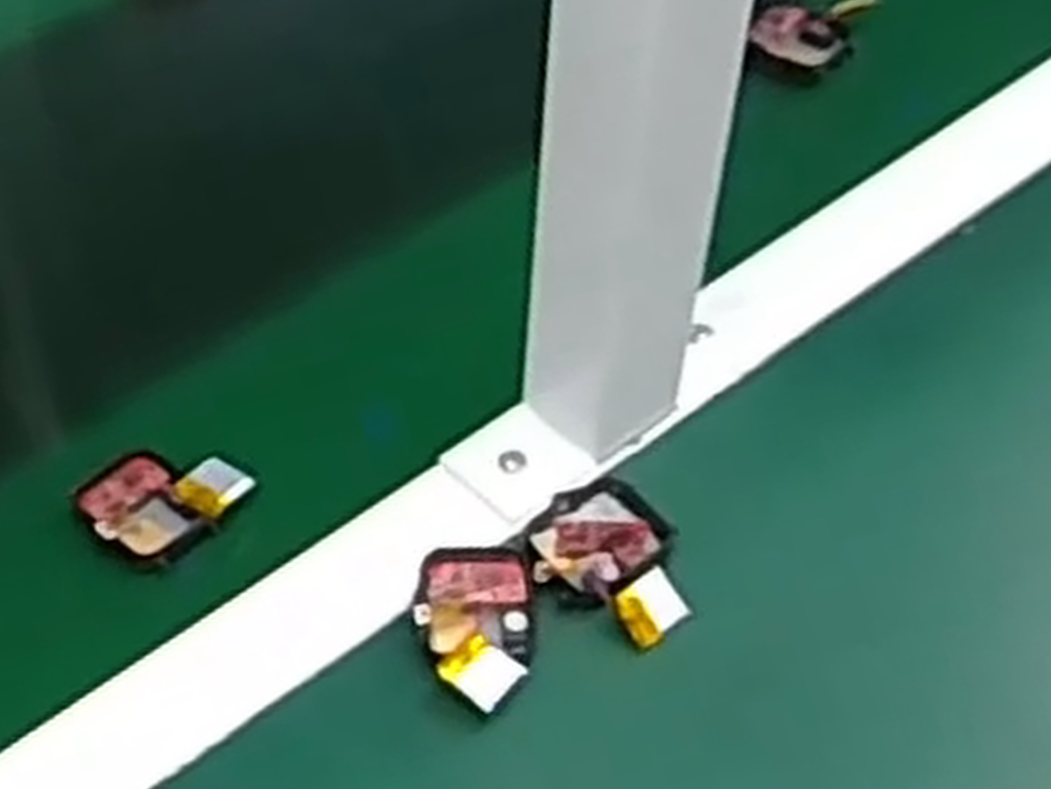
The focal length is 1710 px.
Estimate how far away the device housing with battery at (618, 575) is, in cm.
56.0
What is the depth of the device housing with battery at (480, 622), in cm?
55.1
